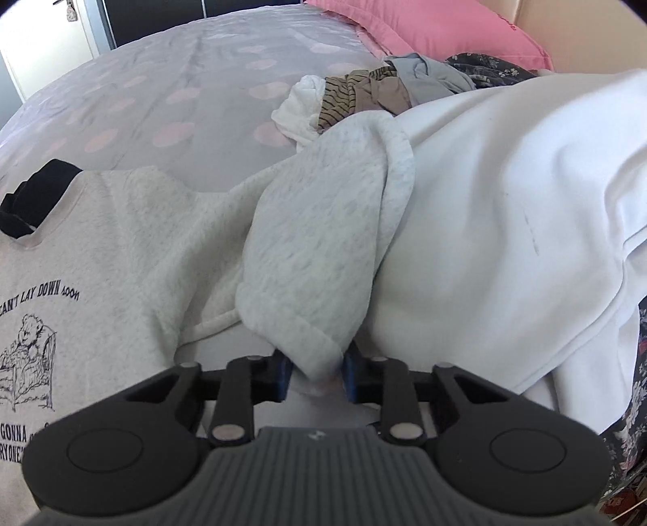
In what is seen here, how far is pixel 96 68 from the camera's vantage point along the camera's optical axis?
0.725 m

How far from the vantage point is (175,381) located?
3.12 inches

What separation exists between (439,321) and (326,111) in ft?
1.060

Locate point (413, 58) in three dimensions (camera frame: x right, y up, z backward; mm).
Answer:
(141, 321, -359)

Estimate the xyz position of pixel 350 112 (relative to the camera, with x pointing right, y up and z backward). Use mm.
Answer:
(41, 209, -357)

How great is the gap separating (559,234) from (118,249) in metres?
0.376

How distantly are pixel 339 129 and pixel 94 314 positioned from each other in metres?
0.283

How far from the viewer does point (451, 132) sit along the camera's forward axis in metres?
0.181

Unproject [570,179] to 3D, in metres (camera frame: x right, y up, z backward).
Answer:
(0.149, 0.055, -0.128)

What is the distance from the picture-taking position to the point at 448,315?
0.465ft

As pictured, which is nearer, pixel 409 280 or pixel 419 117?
pixel 409 280

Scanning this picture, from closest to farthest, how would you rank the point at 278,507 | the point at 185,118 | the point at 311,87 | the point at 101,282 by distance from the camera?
the point at 278,507 → the point at 101,282 → the point at 311,87 → the point at 185,118

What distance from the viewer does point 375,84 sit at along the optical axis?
382mm

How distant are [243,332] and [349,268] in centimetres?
15.3

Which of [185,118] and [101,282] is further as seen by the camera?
[185,118]

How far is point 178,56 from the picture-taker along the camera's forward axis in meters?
0.637

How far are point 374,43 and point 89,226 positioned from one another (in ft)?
2.435

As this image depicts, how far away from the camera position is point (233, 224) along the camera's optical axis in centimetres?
24.5

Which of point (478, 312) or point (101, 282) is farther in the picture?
point (101, 282)

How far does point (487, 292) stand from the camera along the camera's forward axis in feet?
0.440

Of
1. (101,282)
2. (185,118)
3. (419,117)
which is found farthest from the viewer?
(185,118)

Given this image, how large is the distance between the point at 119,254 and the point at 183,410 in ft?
0.907

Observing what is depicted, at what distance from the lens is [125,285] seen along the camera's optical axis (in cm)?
25.6
